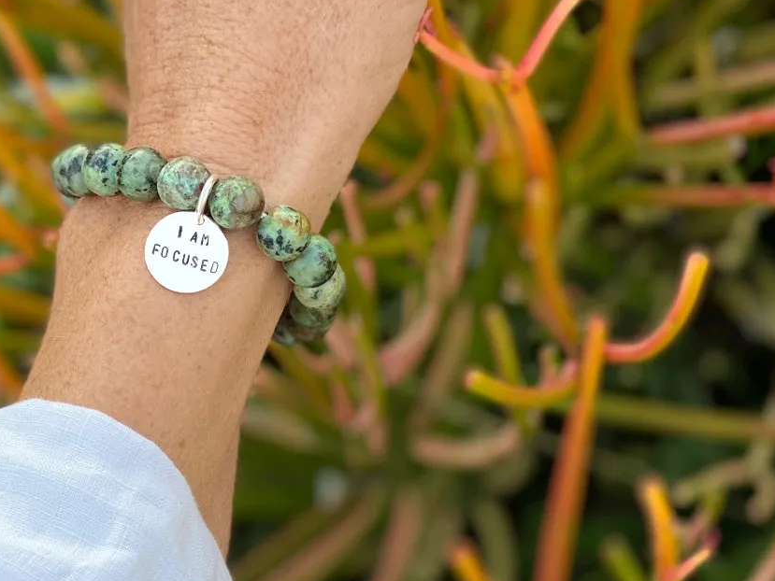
Question: How far does the point at <206, 428> sit from the silver charm @ <187, 248> (cm)? A rough figure will do.
Answer: 4

Question: Please report the distance between the lens and the point at <279, 152>. [cm] A rough figure will do.
Answer: 40

Question: So how far away from us is the beaded bracelet @ <204, 237> in this picture (cm)? A rough figure will do.
Answer: 38

Question: Which is the more distant of the silver charm @ <187, 248> and the point at <413, 182>?
Answer: point at <413, 182>

